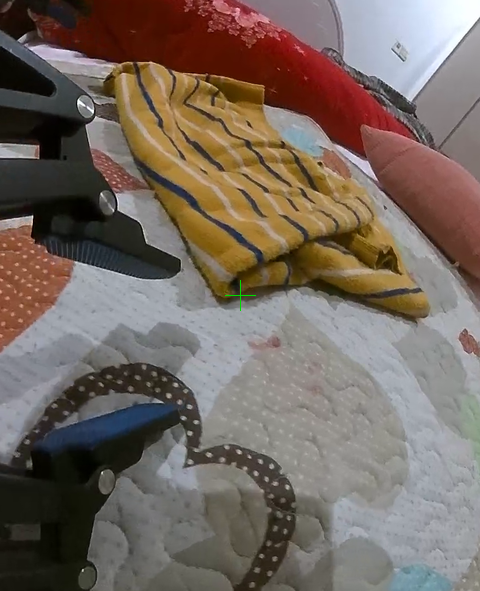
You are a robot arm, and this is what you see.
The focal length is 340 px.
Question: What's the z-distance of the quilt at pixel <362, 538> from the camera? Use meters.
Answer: Around 0.110 m.

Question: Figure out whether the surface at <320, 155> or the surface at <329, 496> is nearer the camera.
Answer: The surface at <329, 496> is in front.

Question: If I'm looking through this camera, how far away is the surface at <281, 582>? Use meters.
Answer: I'd say 0.086 m.

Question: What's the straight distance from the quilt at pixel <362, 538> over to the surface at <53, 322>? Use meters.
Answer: Roughly 0.164 m.

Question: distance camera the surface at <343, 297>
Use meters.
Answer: It's roughly 0.241 m from the lens.

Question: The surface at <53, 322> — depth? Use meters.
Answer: Close to 0.127 m.

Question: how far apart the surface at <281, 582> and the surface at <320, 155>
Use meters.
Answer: Approximately 0.619 m.

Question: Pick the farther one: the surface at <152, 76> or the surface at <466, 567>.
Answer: The surface at <152, 76> is deeper.

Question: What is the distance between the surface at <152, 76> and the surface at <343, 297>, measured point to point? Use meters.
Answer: Best guess: 0.328 m.

